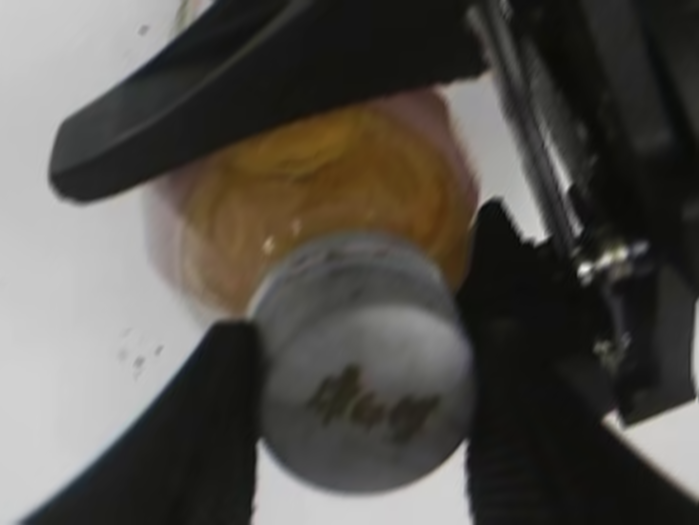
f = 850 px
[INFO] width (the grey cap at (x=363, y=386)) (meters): 0.03
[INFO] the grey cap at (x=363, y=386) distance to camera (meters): 0.11
